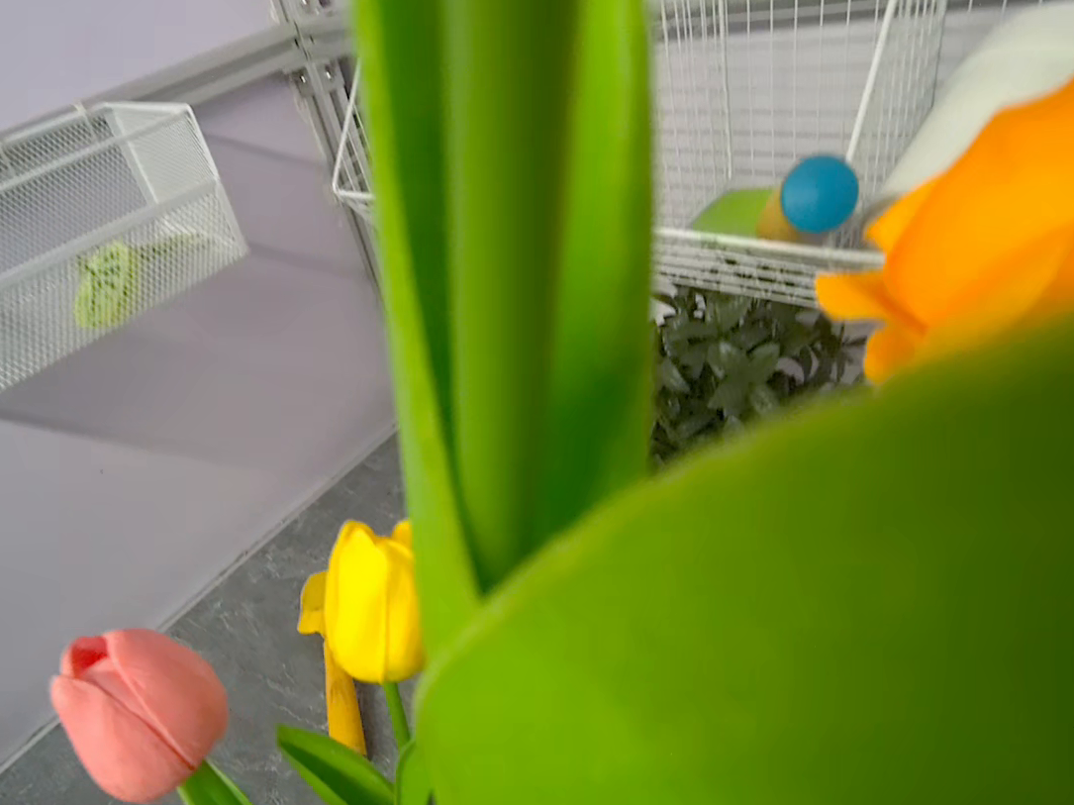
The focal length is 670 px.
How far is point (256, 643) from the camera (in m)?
0.596
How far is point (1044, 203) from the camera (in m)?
0.097
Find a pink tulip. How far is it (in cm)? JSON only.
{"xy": [138, 694], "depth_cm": 17.0}
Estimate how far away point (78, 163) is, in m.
0.522
